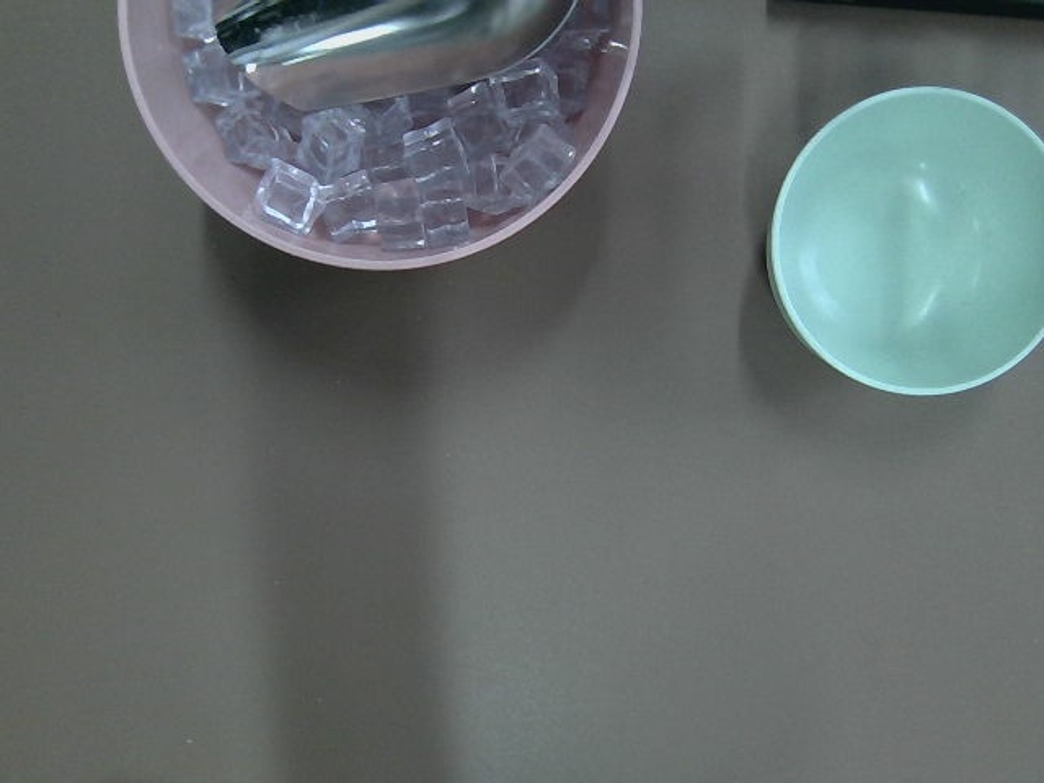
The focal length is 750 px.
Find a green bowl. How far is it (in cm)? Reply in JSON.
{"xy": [907, 232], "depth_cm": 38.4}
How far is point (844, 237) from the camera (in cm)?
38.5
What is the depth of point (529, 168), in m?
0.329
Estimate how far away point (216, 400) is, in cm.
39.1
